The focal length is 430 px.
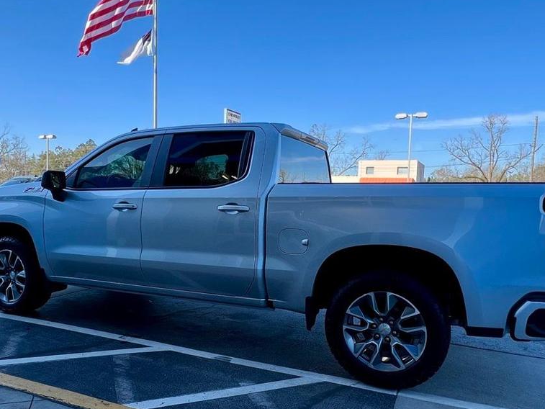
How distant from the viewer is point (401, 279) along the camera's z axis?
3048 mm

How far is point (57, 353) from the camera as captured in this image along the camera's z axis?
378cm

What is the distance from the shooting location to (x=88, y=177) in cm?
443

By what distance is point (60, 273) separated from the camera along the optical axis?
447 cm

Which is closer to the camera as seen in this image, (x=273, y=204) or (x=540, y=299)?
(x=540, y=299)

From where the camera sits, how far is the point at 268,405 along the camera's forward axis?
292 centimetres

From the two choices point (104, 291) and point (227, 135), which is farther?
point (104, 291)

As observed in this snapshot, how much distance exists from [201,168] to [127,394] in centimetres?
190

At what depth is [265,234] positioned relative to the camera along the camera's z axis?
3448 mm

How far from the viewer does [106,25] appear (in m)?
12.0

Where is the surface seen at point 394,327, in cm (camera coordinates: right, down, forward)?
(90, 90, 310)

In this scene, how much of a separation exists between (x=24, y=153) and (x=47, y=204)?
53.3 m

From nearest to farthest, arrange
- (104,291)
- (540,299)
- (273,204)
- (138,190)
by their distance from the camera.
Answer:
1. (540,299)
2. (273,204)
3. (138,190)
4. (104,291)

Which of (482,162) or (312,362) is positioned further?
(482,162)

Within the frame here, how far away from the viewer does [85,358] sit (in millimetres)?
3683

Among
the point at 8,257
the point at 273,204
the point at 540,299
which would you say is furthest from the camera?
the point at 8,257

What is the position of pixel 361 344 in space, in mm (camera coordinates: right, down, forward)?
(668, 1056, 3199)

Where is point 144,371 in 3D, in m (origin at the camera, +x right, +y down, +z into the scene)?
(-1.02, 1.33, 3.43)

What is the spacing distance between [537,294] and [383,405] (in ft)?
4.18

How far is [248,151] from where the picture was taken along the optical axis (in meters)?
3.73

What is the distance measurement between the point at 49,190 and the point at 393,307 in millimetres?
3527

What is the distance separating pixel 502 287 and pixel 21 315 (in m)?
4.89

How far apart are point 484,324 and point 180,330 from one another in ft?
9.75
